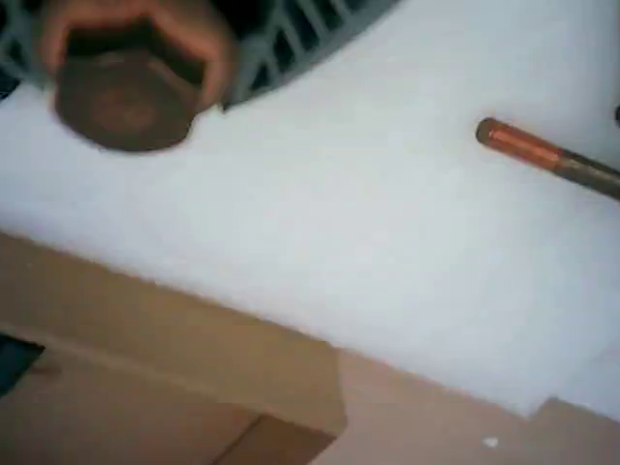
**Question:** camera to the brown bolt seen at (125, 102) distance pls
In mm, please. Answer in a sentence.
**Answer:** Relative to the camera, the brown bolt seen at (125, 102) sits at a depth of 65 millimetres.

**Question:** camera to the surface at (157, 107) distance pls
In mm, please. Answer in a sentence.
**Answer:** Relative to the camera, the surface at (157, 107) sits at a depth of 67 millimetres.

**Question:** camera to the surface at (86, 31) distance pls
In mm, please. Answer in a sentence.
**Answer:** Relative to the camera, the surface at (86, 31) sits at a depth of 62 millimetres.

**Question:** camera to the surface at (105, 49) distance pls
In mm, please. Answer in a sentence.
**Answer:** Relative to the camera, the surface at (105, 49) sits at a depth of 62 millimetres.

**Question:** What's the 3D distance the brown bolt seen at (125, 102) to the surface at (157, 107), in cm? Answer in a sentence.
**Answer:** As the crow flies, the brown bolt seen at (125, 102) to the surface at (157, 107) is 0.4 centimetres.

